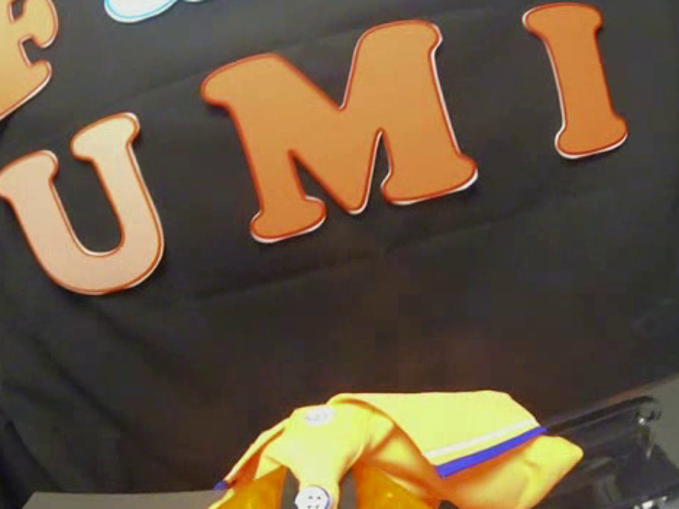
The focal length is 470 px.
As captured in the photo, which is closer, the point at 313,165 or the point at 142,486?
the point at 313,165

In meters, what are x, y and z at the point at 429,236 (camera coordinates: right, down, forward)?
(0.152, -0.036, 0.780)

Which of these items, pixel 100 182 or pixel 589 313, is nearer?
pixel 100 182

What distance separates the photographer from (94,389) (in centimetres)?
84.1

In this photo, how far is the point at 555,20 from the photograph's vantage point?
672mm

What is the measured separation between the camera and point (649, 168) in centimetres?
76.3

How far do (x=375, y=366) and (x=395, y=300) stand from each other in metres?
0.158

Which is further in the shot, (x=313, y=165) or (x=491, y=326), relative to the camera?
(x=491, y=326)

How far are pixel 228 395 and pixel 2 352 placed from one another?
1.635 ft

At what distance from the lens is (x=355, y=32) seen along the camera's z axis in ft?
2.191

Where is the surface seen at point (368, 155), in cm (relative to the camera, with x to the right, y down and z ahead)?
(4.7, -18.1, 72.9)

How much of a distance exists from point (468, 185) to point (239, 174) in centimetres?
37.6

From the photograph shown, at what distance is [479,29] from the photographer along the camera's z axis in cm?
67.5

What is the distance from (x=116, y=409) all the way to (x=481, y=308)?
78.2cm

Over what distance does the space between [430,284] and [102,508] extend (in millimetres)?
654

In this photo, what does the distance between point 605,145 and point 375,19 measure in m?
0.487

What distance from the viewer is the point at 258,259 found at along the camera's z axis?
771mm

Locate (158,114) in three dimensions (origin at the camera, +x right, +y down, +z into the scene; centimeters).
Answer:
(-28.9, -26.1, 68.1)

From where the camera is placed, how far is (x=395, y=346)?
0.843 metres

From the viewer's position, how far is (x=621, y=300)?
2.790 ft

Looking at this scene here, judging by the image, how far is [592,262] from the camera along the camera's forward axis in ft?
2.683
